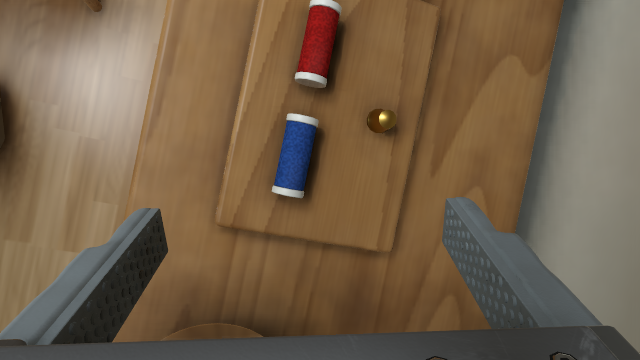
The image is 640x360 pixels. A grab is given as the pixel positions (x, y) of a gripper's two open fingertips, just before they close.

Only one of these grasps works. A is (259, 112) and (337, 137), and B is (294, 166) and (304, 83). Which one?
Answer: A

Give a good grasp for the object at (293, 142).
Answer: [[262, 149], [320, 161]]

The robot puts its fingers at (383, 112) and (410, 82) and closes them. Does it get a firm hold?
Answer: No

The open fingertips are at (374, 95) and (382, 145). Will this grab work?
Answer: Yes

